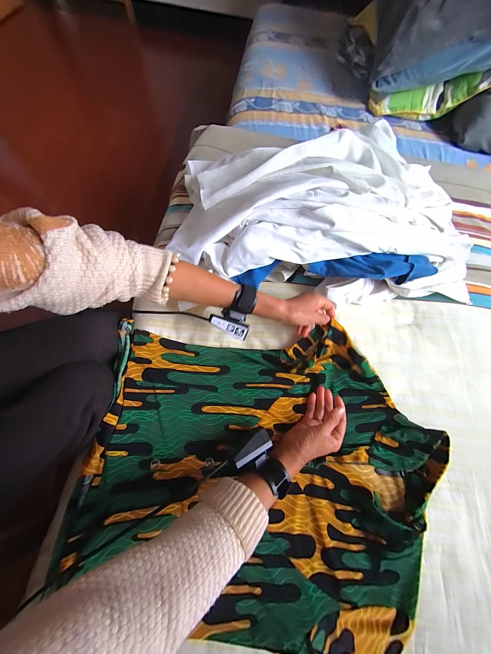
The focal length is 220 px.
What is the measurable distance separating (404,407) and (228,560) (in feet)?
1.21

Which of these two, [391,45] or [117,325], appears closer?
[117,325]

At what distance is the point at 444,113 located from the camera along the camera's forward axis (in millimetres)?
672

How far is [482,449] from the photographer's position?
380 millimetres

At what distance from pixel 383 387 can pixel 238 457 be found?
0.29 metres

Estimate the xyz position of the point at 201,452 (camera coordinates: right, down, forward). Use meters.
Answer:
(-0.073, 0.210, 0.370)

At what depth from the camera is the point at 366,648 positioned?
291 mm

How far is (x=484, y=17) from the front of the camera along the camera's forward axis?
0.54 meters

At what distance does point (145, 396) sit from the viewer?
376 mm

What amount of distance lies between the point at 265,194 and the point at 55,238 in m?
0.31

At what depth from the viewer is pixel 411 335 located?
44.9cm

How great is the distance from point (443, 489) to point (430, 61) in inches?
39.62

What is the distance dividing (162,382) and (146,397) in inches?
1.35

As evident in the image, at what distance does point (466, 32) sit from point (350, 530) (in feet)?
3.72

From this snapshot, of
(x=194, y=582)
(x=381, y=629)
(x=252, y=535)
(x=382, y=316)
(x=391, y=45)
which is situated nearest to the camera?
(x=194, y=582)

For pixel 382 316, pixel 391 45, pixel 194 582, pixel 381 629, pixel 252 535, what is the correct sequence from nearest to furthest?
1. pixel 194 582
2. pixel 252 535
3. pixel 381 629
4. pixel 382 316
5. pixel 391 45

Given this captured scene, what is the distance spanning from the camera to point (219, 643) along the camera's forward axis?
28.6cm

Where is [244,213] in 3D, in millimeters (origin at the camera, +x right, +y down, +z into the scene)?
(-1, -197, 385)

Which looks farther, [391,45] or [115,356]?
[391,45]

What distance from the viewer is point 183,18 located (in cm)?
113.6

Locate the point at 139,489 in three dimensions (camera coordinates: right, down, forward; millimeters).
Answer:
(-165, 252, 344)

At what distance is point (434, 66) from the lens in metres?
0.59
